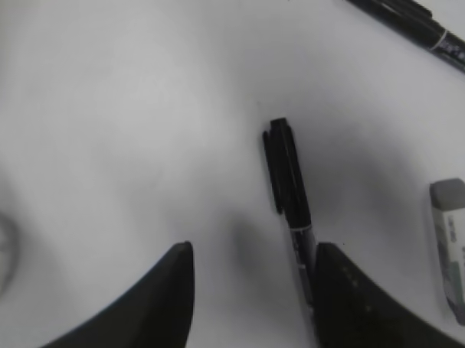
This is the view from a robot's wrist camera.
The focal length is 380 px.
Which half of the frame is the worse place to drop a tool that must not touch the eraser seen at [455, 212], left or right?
Right
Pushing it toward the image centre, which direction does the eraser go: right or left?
Left
